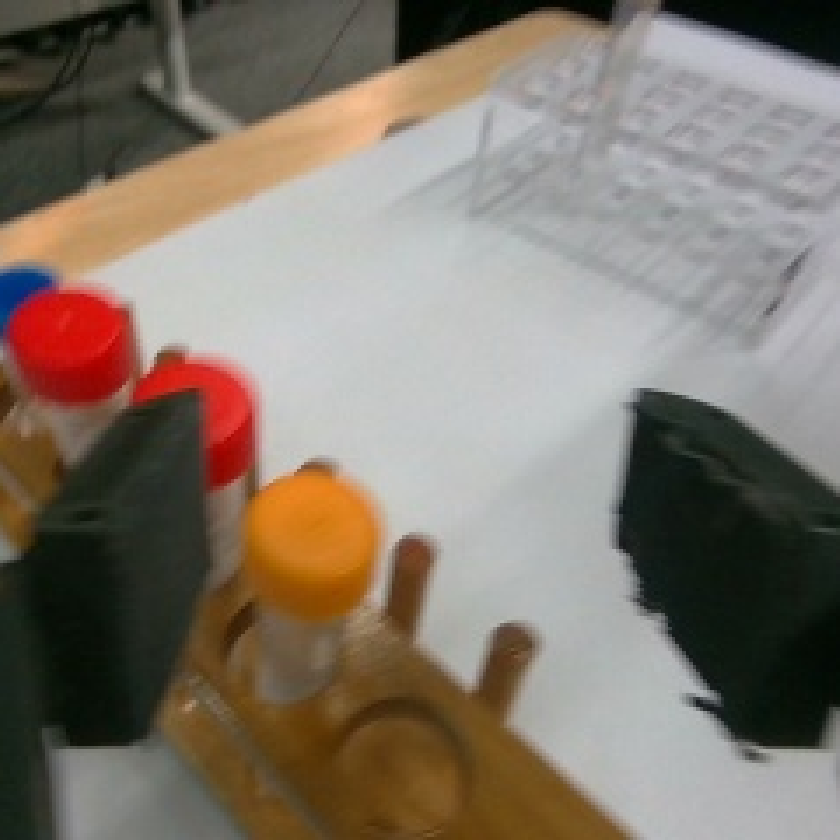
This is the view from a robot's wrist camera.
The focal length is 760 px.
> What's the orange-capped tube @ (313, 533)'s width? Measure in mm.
17mm or so.
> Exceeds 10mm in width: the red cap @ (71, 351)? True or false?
True
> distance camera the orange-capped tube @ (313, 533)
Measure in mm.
I'd say 111mm.
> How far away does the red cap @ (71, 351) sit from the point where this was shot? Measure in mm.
Roughly 129mm.
